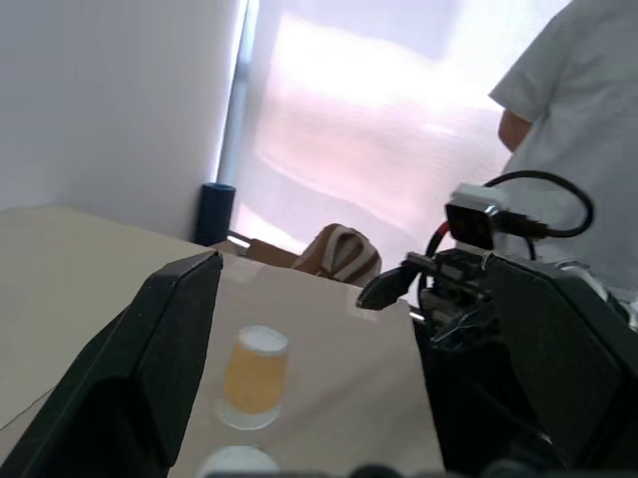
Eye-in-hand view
Prompt: What distance is the cup at (253,376) from the camera at? Round it. Say it as you would aloud.
Response: Thirty-eight centimetres

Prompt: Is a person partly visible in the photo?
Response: Yes, at the upper right.

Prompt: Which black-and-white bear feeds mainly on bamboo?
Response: The giant panda

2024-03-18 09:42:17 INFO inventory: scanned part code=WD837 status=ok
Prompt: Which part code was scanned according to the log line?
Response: The scanned part code was WD837.

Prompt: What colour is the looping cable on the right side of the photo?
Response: Black

Prompt: what is distance of the point at (165,325) to the camera
Round it. Say it as you would aloud.
Response: Seven centimetres

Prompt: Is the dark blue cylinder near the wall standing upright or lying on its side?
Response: The dark blue cylinder is standing upright.

Prompt: Please tell me the depth of the point at (503,297) as seen from the camera. Round it. Say it as you would aloud.
Response: Nine centimetres

